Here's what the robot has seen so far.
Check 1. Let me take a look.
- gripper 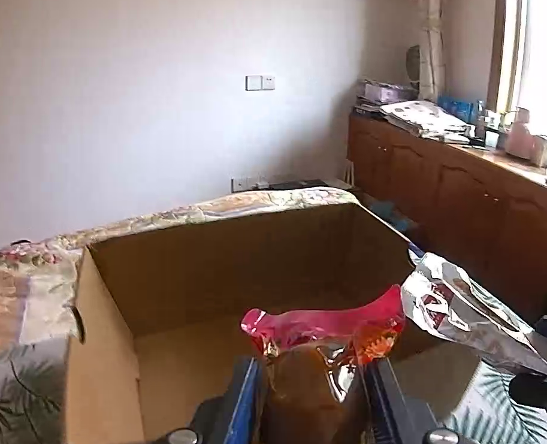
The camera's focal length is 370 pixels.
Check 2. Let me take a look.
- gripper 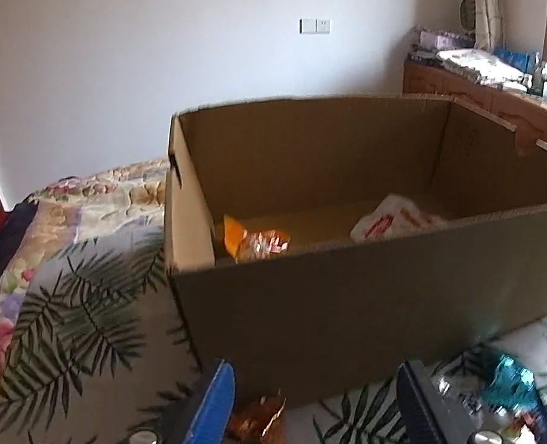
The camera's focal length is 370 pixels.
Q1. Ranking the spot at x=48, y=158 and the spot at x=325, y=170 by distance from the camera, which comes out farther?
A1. the spot at x=48, y=158

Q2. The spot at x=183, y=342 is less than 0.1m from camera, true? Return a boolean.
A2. false

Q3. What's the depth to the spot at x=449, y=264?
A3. around 0.163m

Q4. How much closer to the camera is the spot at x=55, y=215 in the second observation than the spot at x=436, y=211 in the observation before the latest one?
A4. 0.746m

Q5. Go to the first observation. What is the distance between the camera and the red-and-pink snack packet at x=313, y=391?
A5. around 0.103m

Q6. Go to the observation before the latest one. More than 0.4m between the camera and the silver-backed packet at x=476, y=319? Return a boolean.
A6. false

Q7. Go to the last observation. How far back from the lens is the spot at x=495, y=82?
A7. around 1.407m

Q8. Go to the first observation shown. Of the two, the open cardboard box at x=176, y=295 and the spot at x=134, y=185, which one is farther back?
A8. the spot at x=134, y=185

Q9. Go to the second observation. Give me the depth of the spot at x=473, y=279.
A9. around 0.177m

